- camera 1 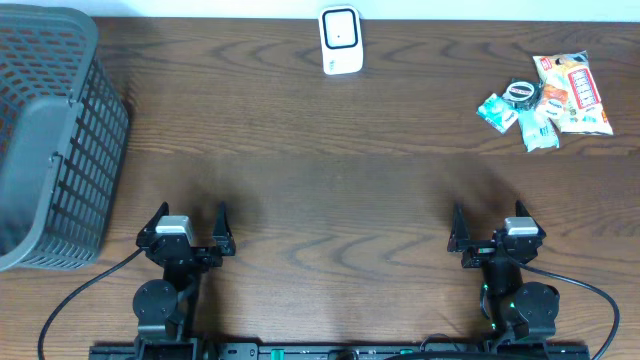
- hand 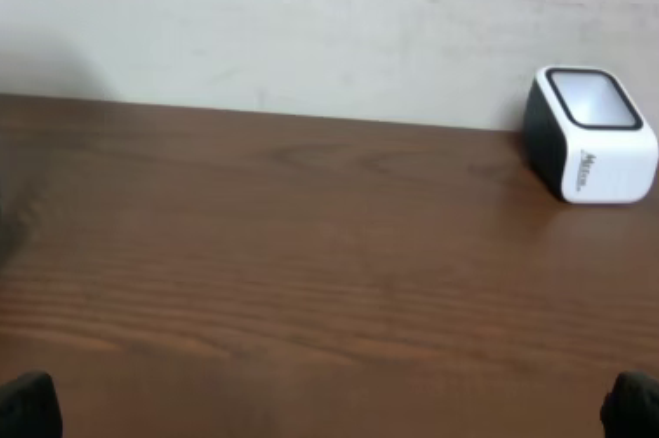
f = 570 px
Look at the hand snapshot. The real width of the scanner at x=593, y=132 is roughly 0.118 meters.
